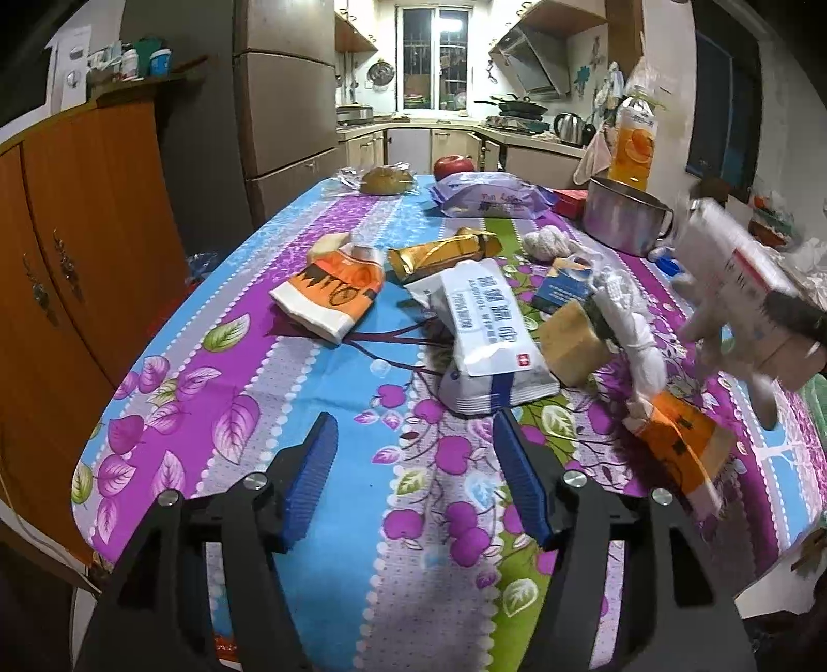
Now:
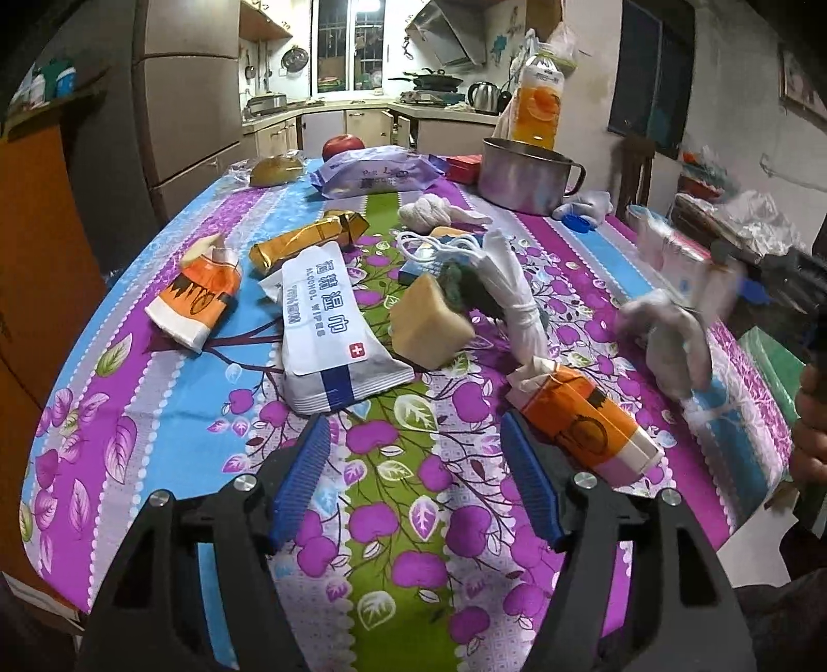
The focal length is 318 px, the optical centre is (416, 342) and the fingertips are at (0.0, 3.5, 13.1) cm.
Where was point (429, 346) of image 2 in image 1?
[573, 365]
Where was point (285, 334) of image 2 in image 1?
[455, 337]
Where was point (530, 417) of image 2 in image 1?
[646, 434]
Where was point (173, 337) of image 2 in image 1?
[306, 325]
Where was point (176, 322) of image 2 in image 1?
[313, 310]
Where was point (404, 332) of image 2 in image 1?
[556, 350]
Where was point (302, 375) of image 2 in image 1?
[474, 376]
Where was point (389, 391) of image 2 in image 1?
[538, 400]
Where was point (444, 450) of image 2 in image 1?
[582, 456]
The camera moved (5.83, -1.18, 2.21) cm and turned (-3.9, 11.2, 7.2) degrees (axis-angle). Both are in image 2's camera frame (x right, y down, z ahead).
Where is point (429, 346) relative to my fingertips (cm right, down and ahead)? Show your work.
Match in image 1: (573, 365)
Lens distortion: too large to triangulate
Estimated depth: about 18.4 cm
Right of the camera = (x - centre x) * depth / focal length = (429 - 416) * 18.4 / 318 = 0.8 cm
Down from the camera = (y - centre y) * depth / focal length = (346 - 342) * 18.4 / 318 = 0.2 cm
Offset = (right, down, depth) - fingertips = (0.8, 0.2, 18.4) - (0.0, 3.5, 13.1) = (0.8, -3.3, 5.3) cm
Between the fingers? no
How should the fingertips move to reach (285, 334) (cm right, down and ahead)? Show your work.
Match in image 1: (455, 337)
Lens distortion: too large to triangulate
Estimated depth: about 16.3 cm
Right of the camera: about -7.2 cm
Down from the camera: about -0.4 cm
Offset = (right, down, depth) - fingertips = (-7.2, -0.4, 16.3) - (0.0, 3.5, 13.1) = (-7.2, -3.9, 3.2) cm
Between the fingers? no
